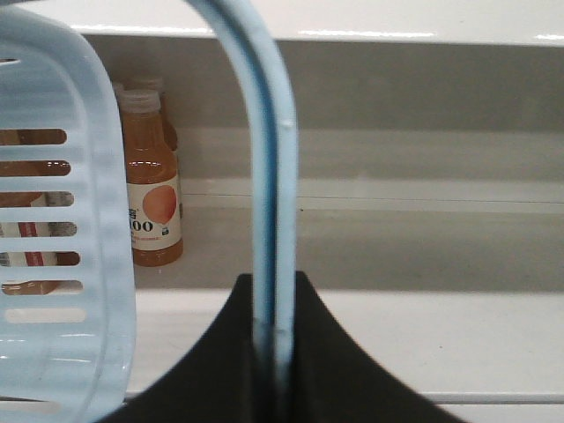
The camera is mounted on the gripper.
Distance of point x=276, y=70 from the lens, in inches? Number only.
3.4

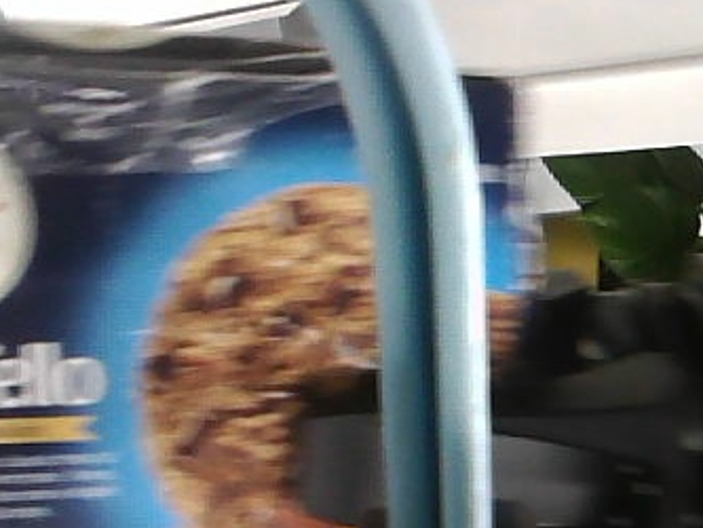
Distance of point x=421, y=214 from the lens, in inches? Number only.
3.6

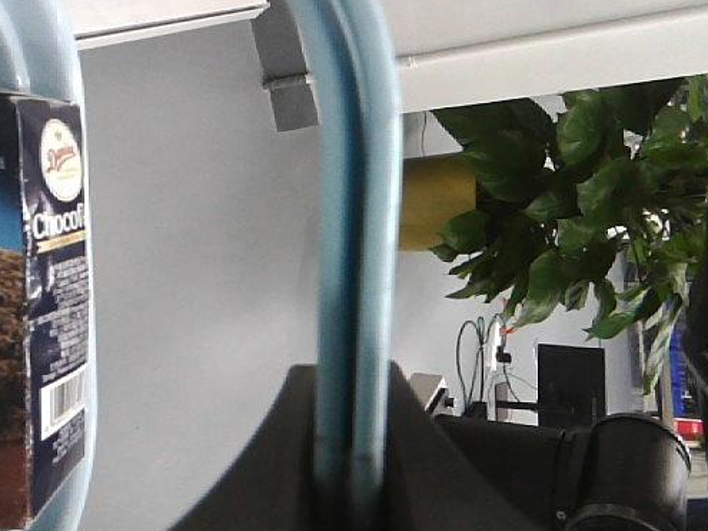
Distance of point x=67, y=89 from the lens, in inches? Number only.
9.2

